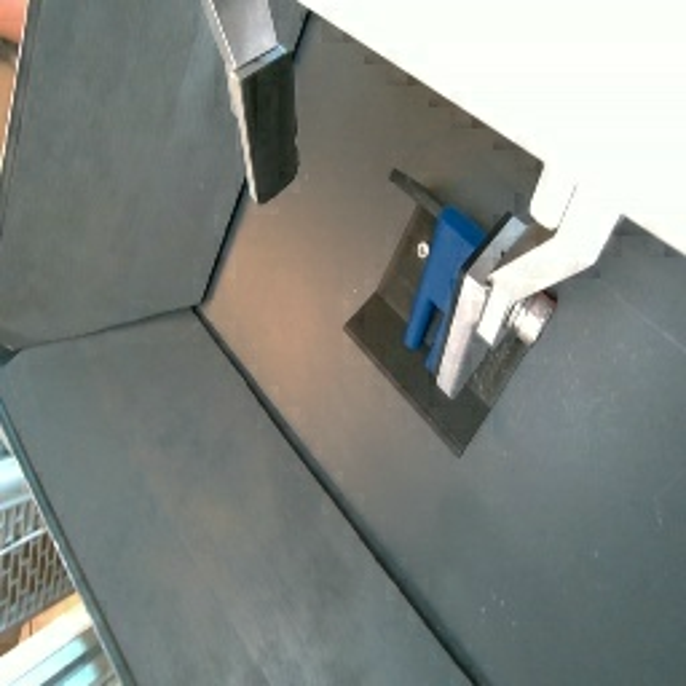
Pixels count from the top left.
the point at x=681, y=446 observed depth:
27.0 centimeters.
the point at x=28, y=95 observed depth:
38.2 centimeters.
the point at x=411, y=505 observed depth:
37.0 centimeters.
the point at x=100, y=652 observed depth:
39.8 centimeters.
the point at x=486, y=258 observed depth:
10.0 centimeters.
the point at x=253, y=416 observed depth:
43.4 centimeters.
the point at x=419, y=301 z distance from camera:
31.0 centimeters.
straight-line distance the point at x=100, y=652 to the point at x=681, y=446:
50.0 centimeters.
